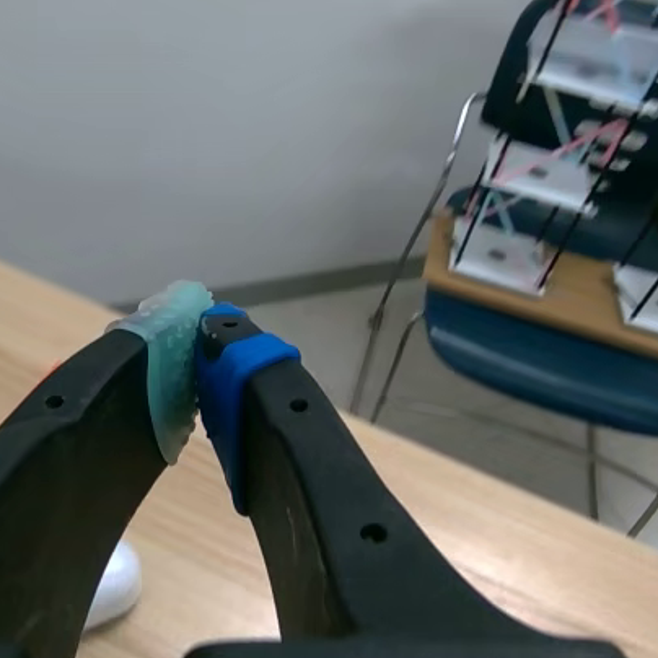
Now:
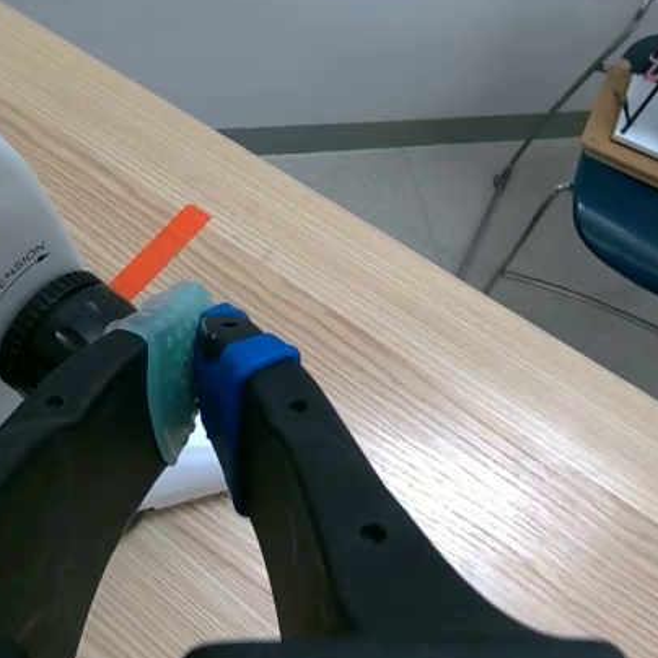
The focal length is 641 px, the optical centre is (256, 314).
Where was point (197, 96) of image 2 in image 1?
[81, 277]
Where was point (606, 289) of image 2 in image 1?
[485, 405]
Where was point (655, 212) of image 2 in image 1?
[497, 328]
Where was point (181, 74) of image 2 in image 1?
[63, 259]
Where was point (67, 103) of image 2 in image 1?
out of view
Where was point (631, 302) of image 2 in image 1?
[508, 414]
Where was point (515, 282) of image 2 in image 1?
[401, 410]
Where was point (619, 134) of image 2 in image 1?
[453, 267]
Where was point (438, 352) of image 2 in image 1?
hidden
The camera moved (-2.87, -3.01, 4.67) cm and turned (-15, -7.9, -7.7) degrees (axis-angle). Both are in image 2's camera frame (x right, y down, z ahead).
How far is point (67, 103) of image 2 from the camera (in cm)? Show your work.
In image 1: out of view, so can't triangulate
Depth ≈ 47.4 cm
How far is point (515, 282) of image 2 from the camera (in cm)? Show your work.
In image 1: (401, 410)
Lens distortion: small
Corrected for the turn = (401, 410) rotated by (15, 7.9, 7.7) degrees = (493, 267)
Shift in x = 493 - 515 = -22 px
Pixels from centre = 493 - 256 = 237 px
Depth = (focal length * move right - pixels from centre * move ahead) / shift = (641 * (-2.87) - 237 * 4.67) / (-22) = (-1839.67 - 1106.79) / (-22) = -2946.46 / (-22) = 133.9 cm
